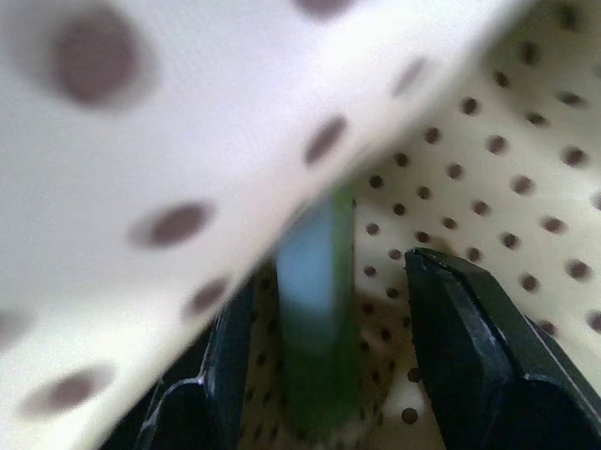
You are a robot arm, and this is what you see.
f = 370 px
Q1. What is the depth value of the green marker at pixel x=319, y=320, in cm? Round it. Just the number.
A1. 10

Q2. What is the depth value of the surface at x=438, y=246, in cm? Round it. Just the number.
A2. 11

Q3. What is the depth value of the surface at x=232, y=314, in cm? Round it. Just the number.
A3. 7

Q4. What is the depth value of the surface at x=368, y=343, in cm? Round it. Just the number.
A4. 11

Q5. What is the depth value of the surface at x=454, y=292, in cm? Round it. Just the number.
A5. 7

